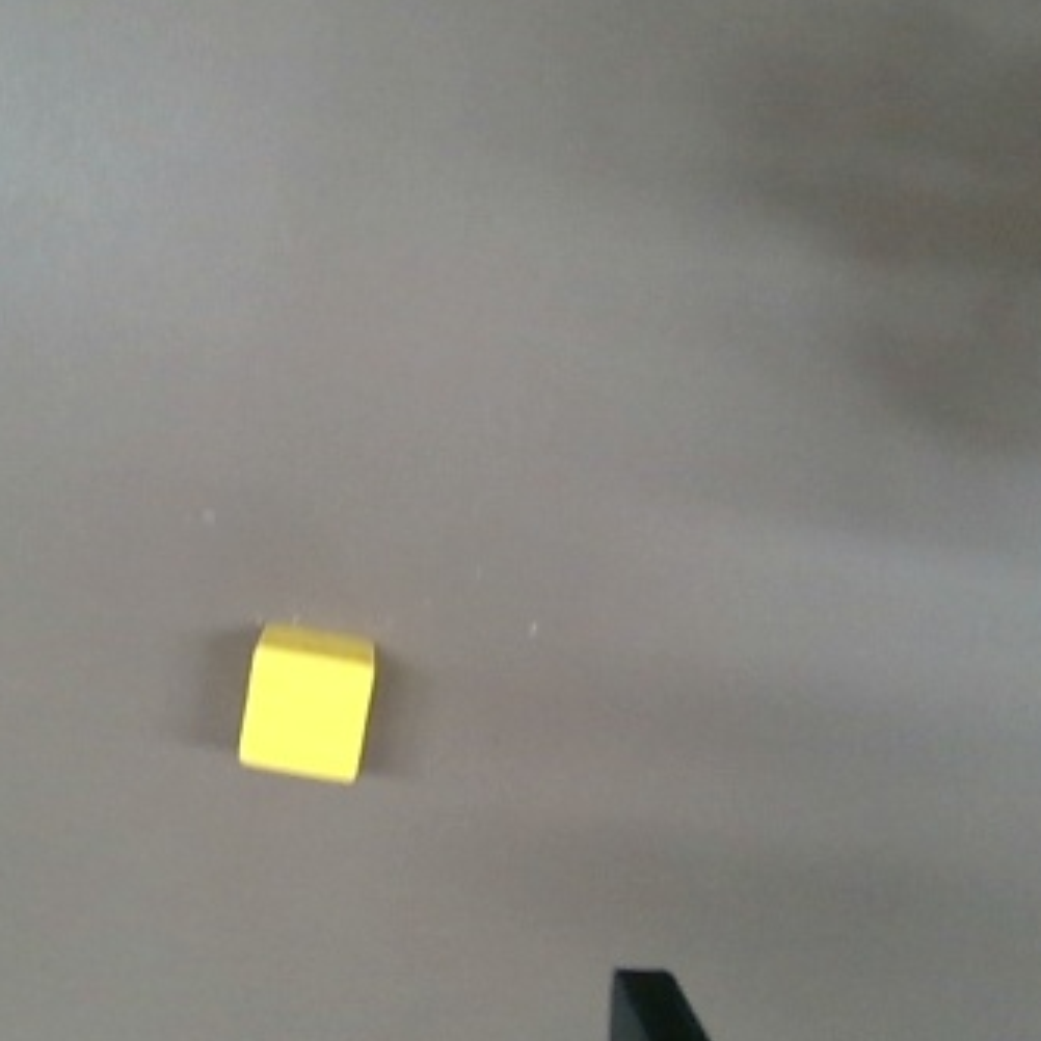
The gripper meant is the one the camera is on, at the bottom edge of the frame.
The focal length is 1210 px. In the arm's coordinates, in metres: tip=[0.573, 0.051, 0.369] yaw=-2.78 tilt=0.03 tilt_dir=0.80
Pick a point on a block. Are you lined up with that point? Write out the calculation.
Block: at (310, 677)
Going straight down, the gripper lands at: (340, 585)
Gap right in the picture: about -0.012 m
Gap up in the picture: about -0.031 m
Picture right, in the arm's axes = (cos(yaw), sin(yaw)) = (cos(-2.78), sin(-2.78)) = (-0.935, -0.354)
Picture up, in the arm's axes = (-sin(yaw), cos(yaw)) = (0.354, -0.935)
Move = gap right * picture right + gap up * picture up = -0.012 * (-0.935, -0.354) + (-0.031) * (0.354, -0.935) = (0.000, 0.033) m
Goal = tip + move = (0.573, 0.051) + (0.000, 0.033) = (0.573, 0.084) m
Length of the move = sqrt(0.000^2 + 0.033^2) = 0.033 m
Lined up (within 0.02 m)? 0.033 >= 0.02, so no
